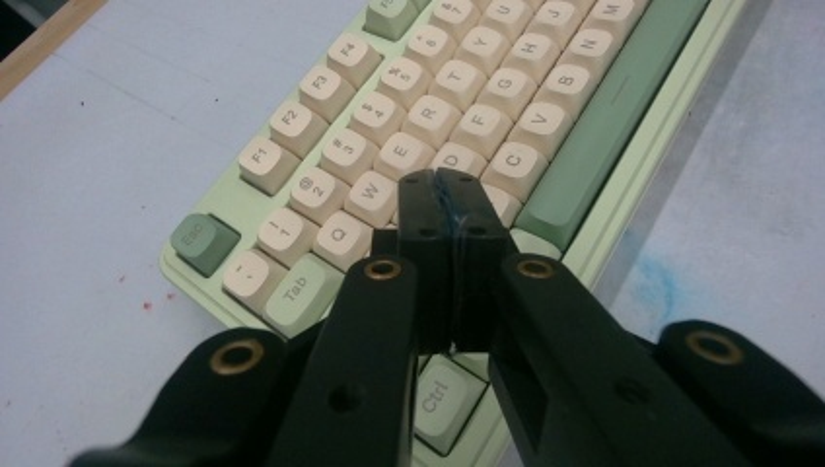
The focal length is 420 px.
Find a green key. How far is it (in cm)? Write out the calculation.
Position in the image: (201, 240)
Endpoints: (182, 224), (224, 258)
Size in pixels = sqrt((224 - 182)^2 + (258 - 224)^2) = 54 px
Physical size: about 1.9 cm
Depth = focal length * physical size / size in pixels = 420 * 1.9 / 54 = 14.8 cm
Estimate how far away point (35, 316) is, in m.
0.204
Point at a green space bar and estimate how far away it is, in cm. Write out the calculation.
Position in the image: (569, 187)
Endpoints: (591, 101), (635, 127)
Size in pixels = sqrt((635 - 591)^2 + (127 - 101)^2) = 51 px
Physical size: about 1.7 cm
Depth = focal length * physical size / size in pixels = 420 * 1.7 / 51 = 14.0 cm
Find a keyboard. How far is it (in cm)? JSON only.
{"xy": [528, 92], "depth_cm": 15.5}
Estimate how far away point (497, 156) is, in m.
0.145
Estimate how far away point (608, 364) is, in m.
0.057
